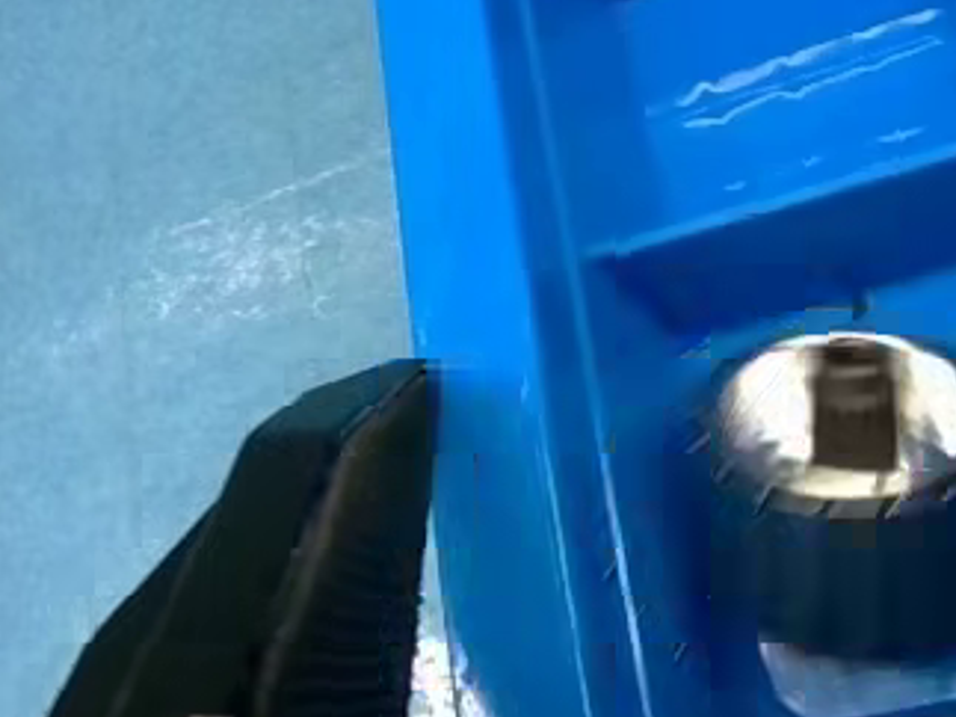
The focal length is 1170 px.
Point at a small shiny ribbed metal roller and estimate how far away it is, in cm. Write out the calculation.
Location: (868, 466)
Edge pixels: (865, 333), (865, 656)
Span in the image = 656 - 333 = 323 px
Actual span ≈ 3.0 cm
Depth = focal length * actual span / span in the image = 1170 * 3.0 / 323 = 10.9 cm
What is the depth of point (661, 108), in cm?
16.6
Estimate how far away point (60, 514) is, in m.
0.19
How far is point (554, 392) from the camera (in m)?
0.11
